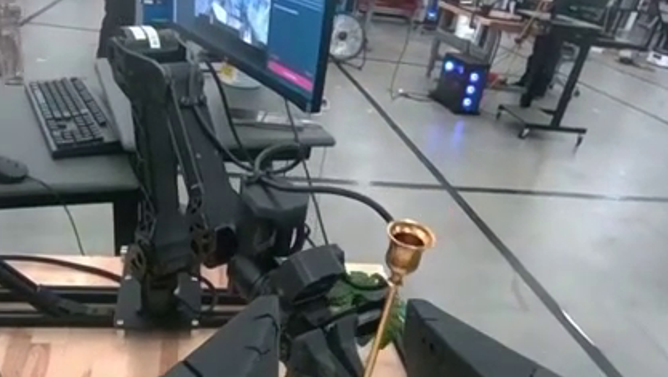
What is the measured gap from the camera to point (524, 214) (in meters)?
3.441

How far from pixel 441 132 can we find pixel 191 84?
417.6 centimetres

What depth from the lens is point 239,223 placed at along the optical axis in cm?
53.1

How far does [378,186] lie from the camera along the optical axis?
341.7 cm

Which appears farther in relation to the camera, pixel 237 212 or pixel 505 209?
pixel 505 209

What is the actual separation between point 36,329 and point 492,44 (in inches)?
209.89

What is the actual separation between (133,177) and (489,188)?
3.056 m

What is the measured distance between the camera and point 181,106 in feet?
1.931

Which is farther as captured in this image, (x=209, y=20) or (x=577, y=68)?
(x=577, y=68)

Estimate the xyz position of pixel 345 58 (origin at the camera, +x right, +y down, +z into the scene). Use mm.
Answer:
(112, -1484, 6142)

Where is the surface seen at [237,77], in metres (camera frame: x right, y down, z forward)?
(-0.264, -0.298, 1.419)

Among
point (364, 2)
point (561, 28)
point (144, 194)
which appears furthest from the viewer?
point (364, 2)

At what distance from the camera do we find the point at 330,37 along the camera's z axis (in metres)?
0.899

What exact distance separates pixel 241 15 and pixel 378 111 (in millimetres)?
3848

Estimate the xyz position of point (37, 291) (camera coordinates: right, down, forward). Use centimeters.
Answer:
(-41.3, 14.2, 68.3)

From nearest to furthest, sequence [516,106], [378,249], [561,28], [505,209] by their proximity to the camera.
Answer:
1. [378,249]
2. [505,209]
3. [561,28]
4. [516,106]

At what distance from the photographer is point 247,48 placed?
1.102 metres

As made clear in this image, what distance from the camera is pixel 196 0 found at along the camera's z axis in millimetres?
1279

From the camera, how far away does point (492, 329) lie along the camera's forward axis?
230.5cm

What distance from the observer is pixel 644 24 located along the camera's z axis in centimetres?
636.3

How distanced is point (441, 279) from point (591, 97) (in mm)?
4455

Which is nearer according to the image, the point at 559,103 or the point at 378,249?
the point at 378,249

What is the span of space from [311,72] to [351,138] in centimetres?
319.8
